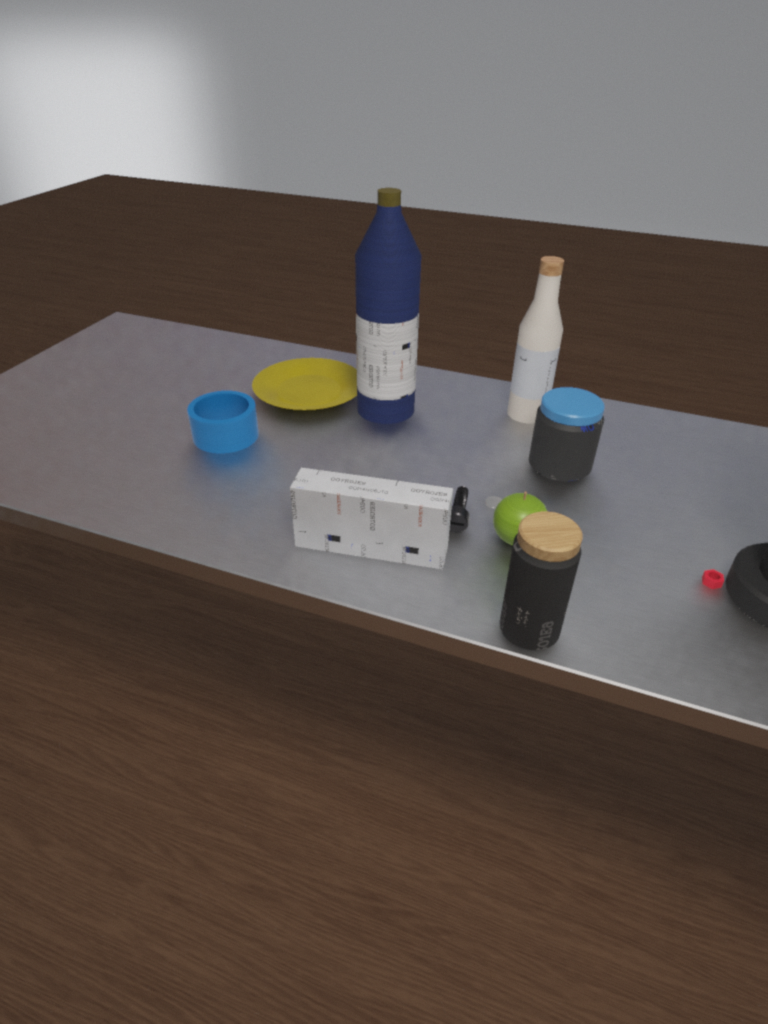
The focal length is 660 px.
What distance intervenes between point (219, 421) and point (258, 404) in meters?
0.145

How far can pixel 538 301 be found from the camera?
0.898 metres

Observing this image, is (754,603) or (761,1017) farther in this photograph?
(761,1017)

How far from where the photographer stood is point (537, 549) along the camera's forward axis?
57.2cm

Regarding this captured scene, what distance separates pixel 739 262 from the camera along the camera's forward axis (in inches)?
164.69

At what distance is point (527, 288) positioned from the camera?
3769 mm

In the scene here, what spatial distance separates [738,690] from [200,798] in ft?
3.687

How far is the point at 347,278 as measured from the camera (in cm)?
386.4

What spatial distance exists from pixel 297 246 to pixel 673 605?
4163 mm

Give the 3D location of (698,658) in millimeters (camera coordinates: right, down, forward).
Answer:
(306, 143, 645)

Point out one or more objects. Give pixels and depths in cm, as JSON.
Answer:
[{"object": "box", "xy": [371, 517], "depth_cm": 71.6}]

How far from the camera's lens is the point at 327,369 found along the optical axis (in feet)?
3.624

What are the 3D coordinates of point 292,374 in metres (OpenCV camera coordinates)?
(-0.151, -0.228, 1.097)

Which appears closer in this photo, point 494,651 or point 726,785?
point 494,651

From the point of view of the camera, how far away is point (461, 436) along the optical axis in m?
0.962

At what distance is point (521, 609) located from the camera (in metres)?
0.618

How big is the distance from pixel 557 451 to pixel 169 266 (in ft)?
12.349
